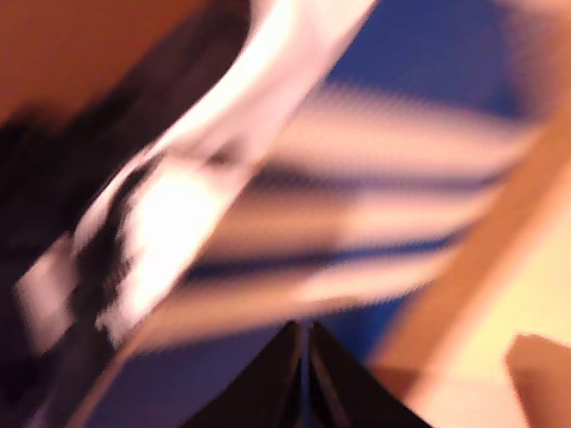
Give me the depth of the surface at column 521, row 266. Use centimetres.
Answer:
The camera is 20.7 centimetres from the surface at column 521, row 266.
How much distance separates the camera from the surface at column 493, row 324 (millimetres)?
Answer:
Estimated at 204 millimetres.
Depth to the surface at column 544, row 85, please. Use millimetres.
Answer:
The camera is 228 millimetres from the surface at column 544, row 85.
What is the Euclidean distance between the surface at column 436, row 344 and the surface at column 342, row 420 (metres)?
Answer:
Straight line: 0.134 metres.
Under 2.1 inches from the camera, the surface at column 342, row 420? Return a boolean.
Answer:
false
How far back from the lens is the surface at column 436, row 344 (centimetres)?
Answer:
Depth: 21.1 centimetres.
